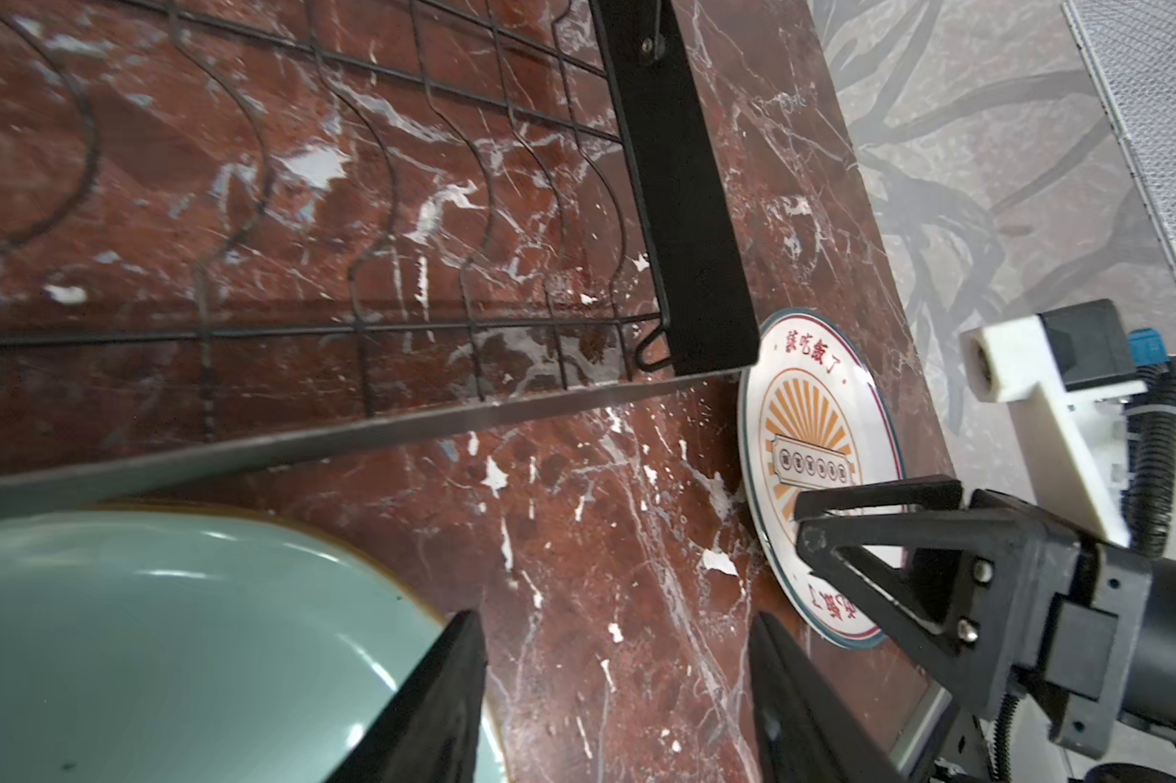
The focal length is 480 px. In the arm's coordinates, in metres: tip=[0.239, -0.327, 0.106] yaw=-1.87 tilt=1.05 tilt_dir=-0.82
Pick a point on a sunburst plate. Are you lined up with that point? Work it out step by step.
Sunburst plate: at (808, 416)
Spot straight below the gripper: (438, 613)
Offset right in the picture ≈ 0.246 m
Offset up in the picture ≈ 0.108 m
Picture right, in the arm's axes = (cos(yaw), sin(yaw)) = (cos(-1.87), sin(-1.87)) = (-0.295, -0.956)
Picture up, in the arm's axes = (-sin(yaw), cos(yaw)) = (0.956, -0.295)
Move = offset right × picture right + offset up × picture up = 0.246 × (-0.295, -0.956) + 0.108 × (0.956, -0.295) = (0.031, -0.267) m
Target = tip + move = (0.239, -0.327) + (0.031, -0.267) = (0.270, -0.594) m
Distance to move = √(0.031² + (-0.267)²) = 0.269 m
Lined up (within 0.02 m)? 0.269 ≥ 0.02, so no
